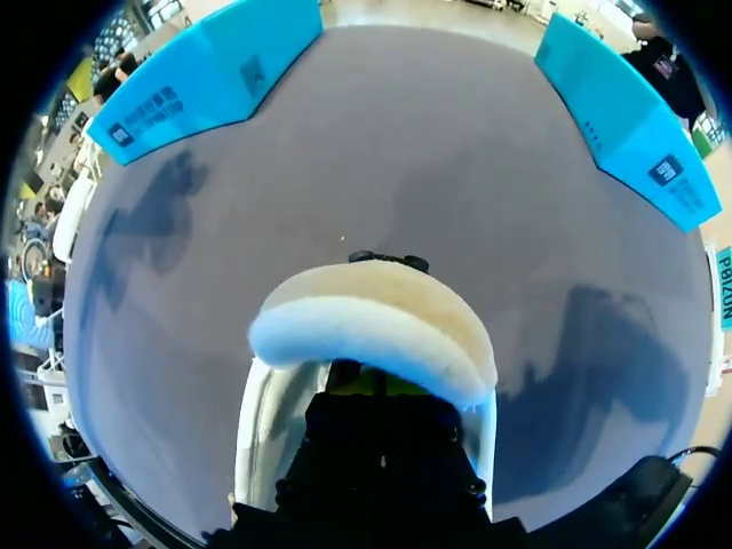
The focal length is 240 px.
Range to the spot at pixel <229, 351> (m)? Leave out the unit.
0.143
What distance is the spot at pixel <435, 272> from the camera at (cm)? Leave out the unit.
15.2
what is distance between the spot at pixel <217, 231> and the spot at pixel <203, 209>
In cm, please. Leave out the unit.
3.7
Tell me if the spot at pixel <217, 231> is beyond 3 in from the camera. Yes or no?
yes
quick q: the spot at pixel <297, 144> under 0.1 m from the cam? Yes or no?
no
